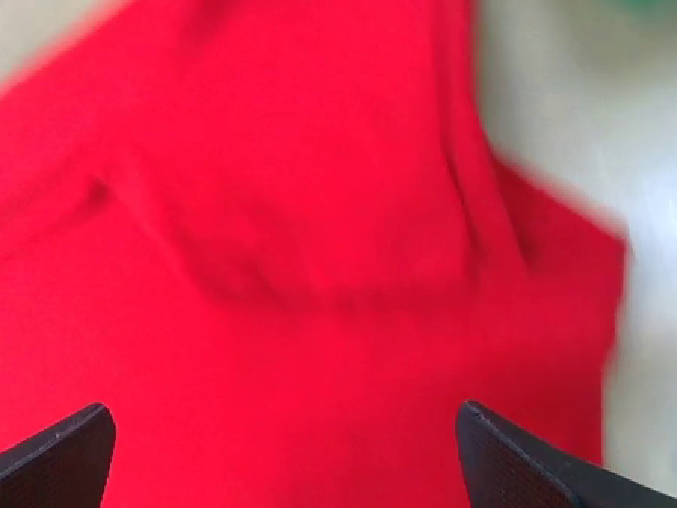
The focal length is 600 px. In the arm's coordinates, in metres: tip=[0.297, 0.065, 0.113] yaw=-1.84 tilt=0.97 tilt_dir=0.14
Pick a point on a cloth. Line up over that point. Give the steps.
Cloth: pixel (238, 223)
Spot straight below the gripper: (417, 384)
Offset right in the picture ≈ -0.082 m
Offset up in the picture ≈ 0.072 m
Picture right, in the arm's axes = (cos(yaw), sin(yaw)) = (cos(-1.84), sin(-1.84)) = (-0.266, -0.964)
Picture up, in the arm's axes = (-sin(yaw), cos(yaw)) = (0.964, -0.266)
Move = offset right × picture right + offset up × picture up = -0.082 × (-0.266, -0.964) + 0.072 × (0.964, -0.266) = (0.091, 0.060) m
Goal = tip + move = (0.297, 0.065) + (0.091, 0.060) = (0.388, 0.125) m
Length of the move = √(0.091² + 0.060²) = 0.109 m
Lined up to begin with (within 0.02 m)? 0.109 ≥ 0.02, so no
